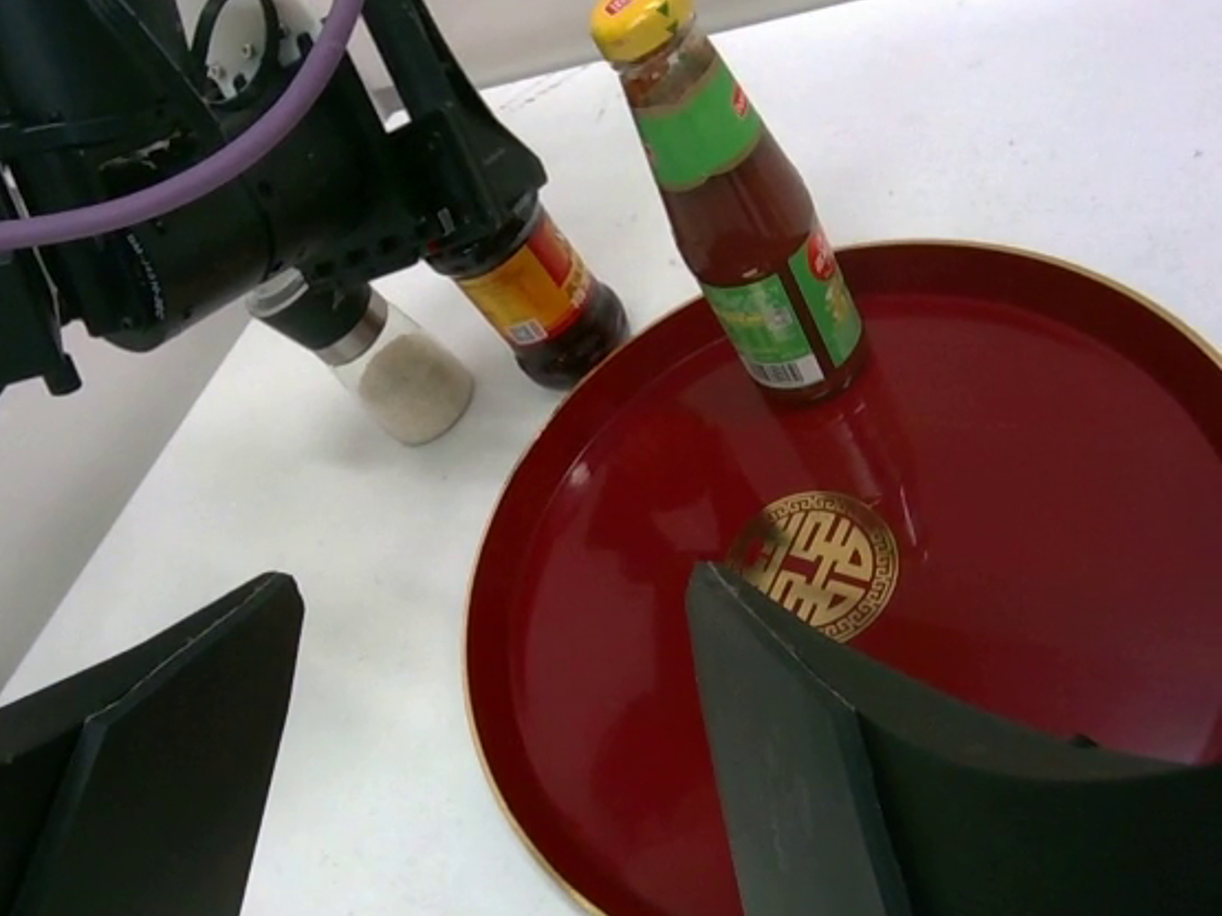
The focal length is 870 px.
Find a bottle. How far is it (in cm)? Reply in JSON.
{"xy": [749, 236], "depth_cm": 31.2}
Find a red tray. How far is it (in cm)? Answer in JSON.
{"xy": [998, 511], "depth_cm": 31.5}
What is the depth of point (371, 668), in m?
0.45
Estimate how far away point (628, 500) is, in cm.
41.2
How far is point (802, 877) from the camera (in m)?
0.09
